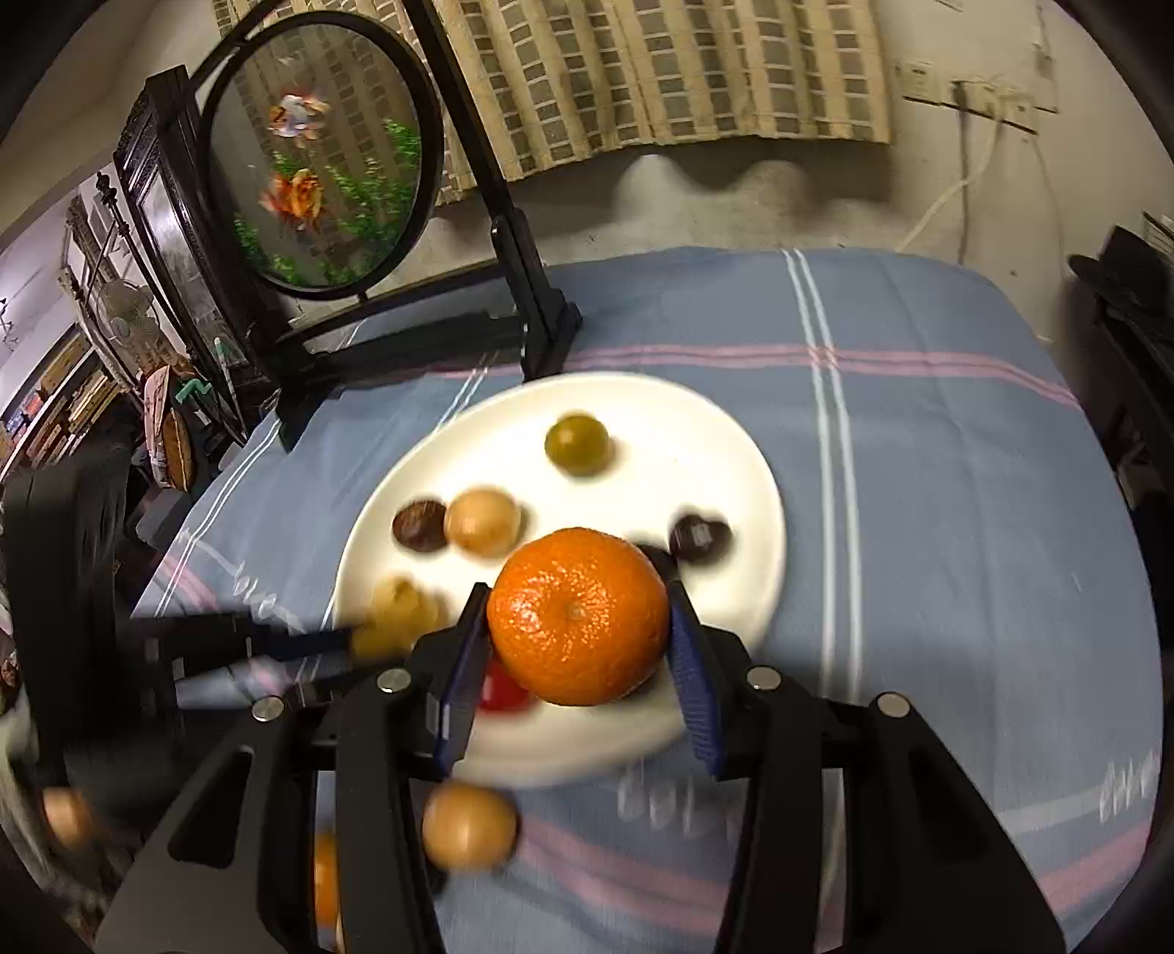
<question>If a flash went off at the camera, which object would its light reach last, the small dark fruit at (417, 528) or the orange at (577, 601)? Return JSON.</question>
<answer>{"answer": "the small dark fruit"}</answer>
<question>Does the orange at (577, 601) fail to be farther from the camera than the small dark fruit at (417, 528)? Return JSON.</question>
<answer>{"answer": "yes"}</answer>
